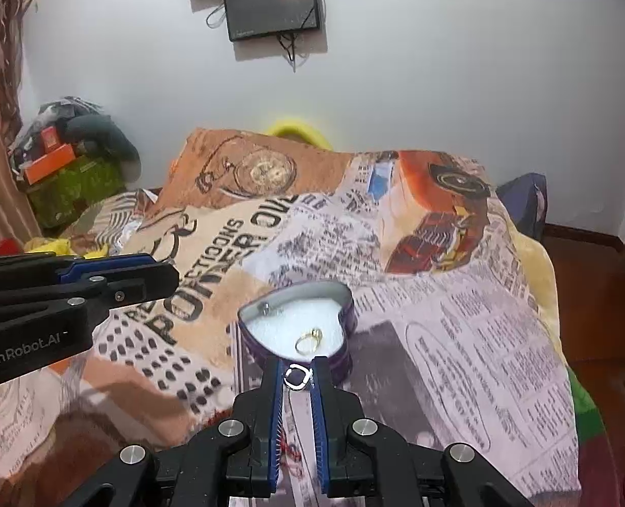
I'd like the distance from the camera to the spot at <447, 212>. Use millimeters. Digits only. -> 533
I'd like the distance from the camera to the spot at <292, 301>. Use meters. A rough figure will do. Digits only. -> 0.29
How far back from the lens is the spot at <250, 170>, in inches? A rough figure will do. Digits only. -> 25
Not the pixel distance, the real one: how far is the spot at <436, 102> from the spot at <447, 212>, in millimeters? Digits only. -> 962
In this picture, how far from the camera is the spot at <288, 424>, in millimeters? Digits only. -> 194
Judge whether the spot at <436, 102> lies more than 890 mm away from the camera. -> yes
